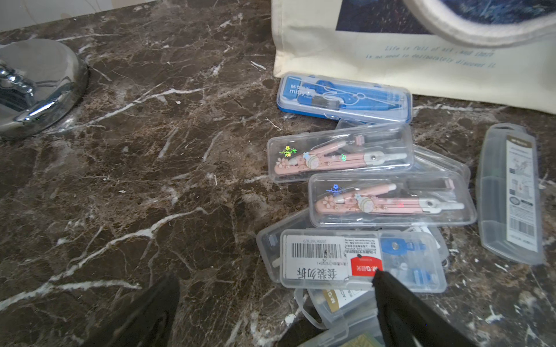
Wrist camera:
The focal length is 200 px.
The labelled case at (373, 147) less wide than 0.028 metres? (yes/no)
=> no
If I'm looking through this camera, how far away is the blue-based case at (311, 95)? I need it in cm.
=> Relative to the camera, the blue-based case at (311, 95) sits at a depth of 23.6 centimetres.
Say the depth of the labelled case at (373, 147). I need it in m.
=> The labelled case at (373, 147) appears at a camera distance of 0.187 metres.
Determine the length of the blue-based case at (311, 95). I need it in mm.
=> The real-world length of the blue-based case at (311, 95) comes to approximately 157 millimetres.
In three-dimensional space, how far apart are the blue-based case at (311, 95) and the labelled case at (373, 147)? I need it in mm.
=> The blue-based case at (311, 95) and the labelled case at (373, 147) sit about 96 millimetres from each other.
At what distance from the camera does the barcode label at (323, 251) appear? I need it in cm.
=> In this image, the depth of the barcode label at (323, 251) is roughly 15.3 centimetres.
